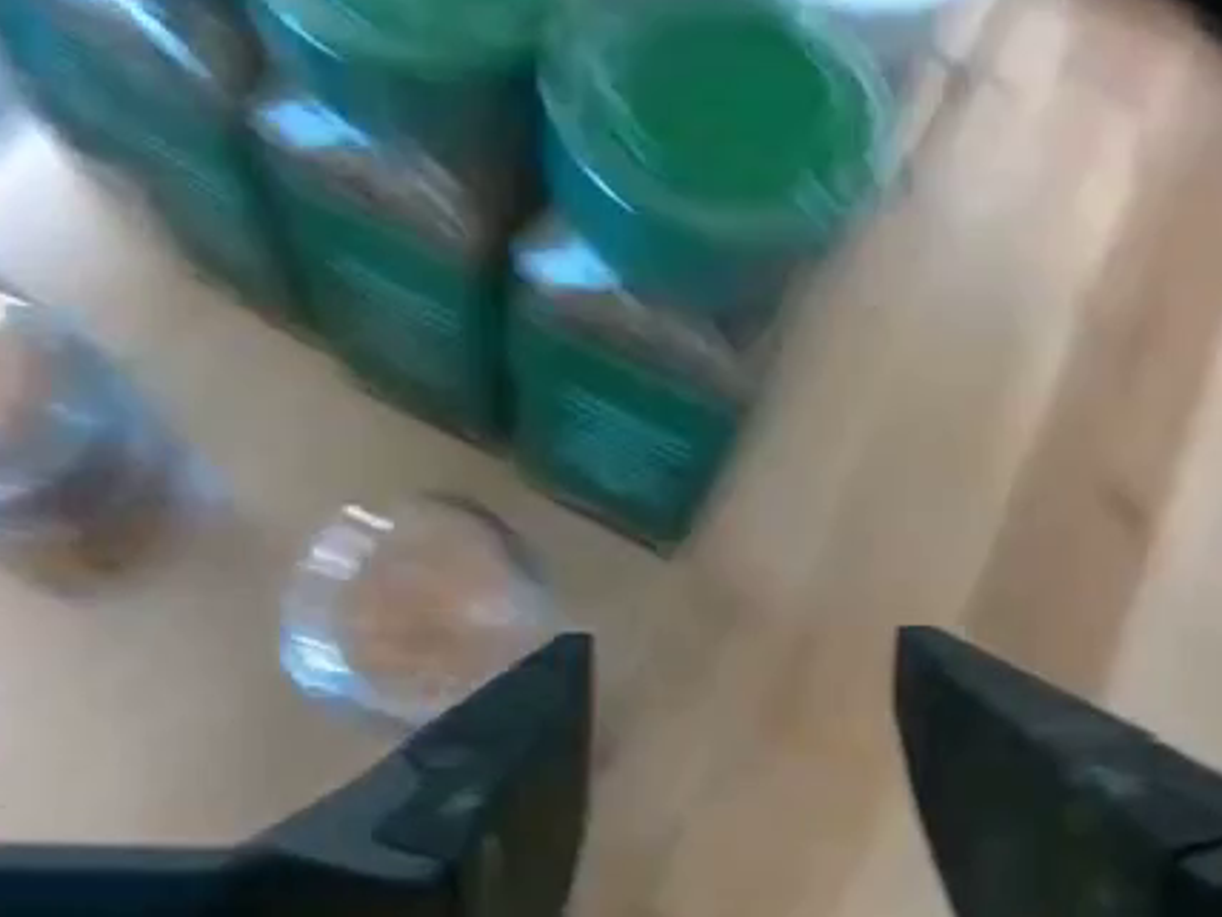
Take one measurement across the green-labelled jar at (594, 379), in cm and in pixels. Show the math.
True size ~ 3.8 cm
Edge pixels: (511, 334), (729, 452)
Apparent size = sqrt((729 - 511)**2 + (452 - 334)**2) = 248 px
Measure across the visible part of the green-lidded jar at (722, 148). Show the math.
True size ~ 4.3 cm
Edge pixels: (546, 148), (889, 148)
Apparent size = 889 - 546 = 343 px
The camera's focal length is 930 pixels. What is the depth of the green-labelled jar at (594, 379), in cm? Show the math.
Depth = focal length * true size / apparent size = 930 * 3.8 / 248 = 14.2 cm
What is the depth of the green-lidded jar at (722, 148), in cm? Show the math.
Depth = focal length * true size / apparent size = 930 * 4.3 / 343 = 11.7 cm
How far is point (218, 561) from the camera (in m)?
0.191
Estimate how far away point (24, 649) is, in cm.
18.3
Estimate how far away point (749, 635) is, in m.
0.249
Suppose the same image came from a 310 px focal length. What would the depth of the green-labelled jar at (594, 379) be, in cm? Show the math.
Depth = focal length * true size / apparent size = 310 * 3.8 / 248 = 4.8 cm
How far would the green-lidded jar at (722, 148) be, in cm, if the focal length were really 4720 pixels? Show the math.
Depth = focal length * true size / apparent size = 4720 * 4.3 / 343 = 59.2 cm
